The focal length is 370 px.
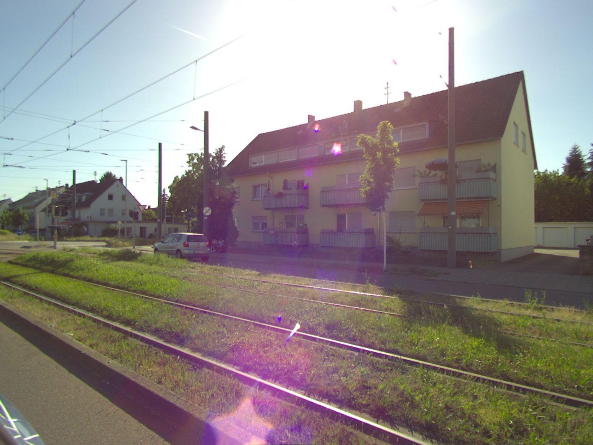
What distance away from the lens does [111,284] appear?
31.6ft

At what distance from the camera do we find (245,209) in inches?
1317

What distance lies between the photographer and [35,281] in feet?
32.7

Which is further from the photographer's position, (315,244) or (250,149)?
(250,149)

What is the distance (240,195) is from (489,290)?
26166 mm

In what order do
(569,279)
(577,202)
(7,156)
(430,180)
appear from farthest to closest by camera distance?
(577,202) → (7,156) → (430,180) → (569,279)

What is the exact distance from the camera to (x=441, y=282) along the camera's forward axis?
12306 millimetres

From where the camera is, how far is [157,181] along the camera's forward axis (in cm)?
3637

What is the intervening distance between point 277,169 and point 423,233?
13701mm

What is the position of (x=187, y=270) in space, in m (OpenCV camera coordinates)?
(-4.15, 1.76, 14.07)

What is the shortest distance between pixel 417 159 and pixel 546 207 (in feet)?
91.9

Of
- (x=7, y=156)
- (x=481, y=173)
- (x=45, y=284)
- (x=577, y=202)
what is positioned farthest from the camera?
(x=577, y=202)

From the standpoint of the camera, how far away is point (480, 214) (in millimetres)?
18886

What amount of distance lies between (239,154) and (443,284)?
30.1 m

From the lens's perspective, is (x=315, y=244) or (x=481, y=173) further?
(x=315, y=244)

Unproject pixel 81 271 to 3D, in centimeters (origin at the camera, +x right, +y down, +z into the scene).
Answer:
(-689, 152, 1184)

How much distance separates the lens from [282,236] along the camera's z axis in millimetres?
28568

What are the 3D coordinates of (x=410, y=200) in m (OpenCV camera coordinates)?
(7.19, -1.34, 23.37)

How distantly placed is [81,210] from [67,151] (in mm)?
54734

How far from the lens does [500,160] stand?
794 inches

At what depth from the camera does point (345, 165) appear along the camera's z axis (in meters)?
26.5

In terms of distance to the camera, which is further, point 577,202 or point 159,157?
point 577,202

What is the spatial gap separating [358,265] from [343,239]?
9.26 metres
